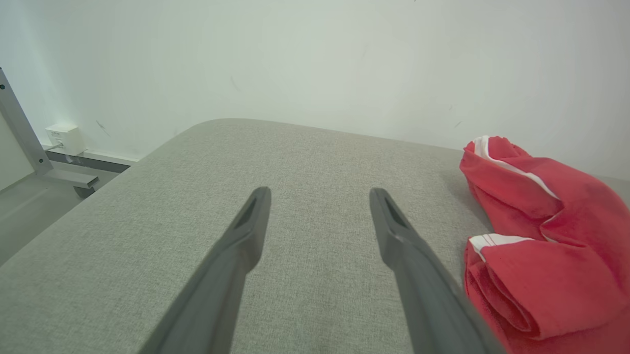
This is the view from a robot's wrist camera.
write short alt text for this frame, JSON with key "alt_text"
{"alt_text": "Open gripper over a grey surface with a crumpled red and white cloth beside it"}
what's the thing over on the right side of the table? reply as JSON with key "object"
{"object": "crumpled red cloth with white trim"}
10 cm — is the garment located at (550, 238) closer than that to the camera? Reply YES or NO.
NO.
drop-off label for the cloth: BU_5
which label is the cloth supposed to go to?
The cloth should go to BU_5.
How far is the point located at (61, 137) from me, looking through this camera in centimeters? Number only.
76.4
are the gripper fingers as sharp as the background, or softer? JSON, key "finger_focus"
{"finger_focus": "softer, slightly blurred"}
